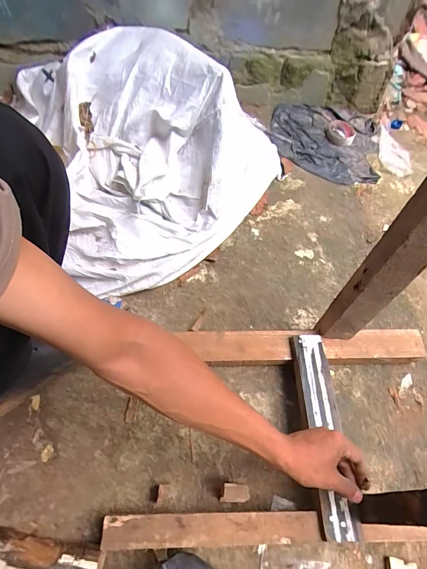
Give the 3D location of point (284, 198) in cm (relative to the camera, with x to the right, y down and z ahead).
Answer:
(18.9, -22.8, 89.7)

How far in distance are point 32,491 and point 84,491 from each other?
0.08 metres

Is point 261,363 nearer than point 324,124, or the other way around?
point 261,363

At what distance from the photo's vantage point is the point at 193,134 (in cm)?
79.0

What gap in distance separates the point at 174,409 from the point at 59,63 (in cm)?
95.1

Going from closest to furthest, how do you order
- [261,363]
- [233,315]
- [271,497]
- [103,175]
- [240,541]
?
[240,541]
[271,497]
[261,363]
[233,315]
[103,175]

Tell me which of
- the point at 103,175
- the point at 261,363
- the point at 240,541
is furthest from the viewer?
the point at 103,175

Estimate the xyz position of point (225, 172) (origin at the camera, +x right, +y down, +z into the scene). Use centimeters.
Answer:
(2.6, -24.2, 73.4)

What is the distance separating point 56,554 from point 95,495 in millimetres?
82

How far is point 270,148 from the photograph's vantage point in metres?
0.96

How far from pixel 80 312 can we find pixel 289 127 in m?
1.00

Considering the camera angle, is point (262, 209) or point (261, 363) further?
point (262, 209)

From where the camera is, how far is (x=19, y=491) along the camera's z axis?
531 millimetres

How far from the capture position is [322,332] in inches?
25.28

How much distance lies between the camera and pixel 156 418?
59.7 centimetres

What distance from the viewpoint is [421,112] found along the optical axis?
1.20 m

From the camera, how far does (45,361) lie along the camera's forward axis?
1.804 feet

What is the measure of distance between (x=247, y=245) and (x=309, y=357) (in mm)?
307

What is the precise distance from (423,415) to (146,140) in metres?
0.83

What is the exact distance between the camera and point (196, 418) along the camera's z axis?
0.38 m

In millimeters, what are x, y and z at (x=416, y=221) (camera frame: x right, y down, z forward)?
(240, -74, 400)

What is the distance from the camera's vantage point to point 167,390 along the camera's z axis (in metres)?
0.37

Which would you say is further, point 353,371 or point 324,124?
point 324,124
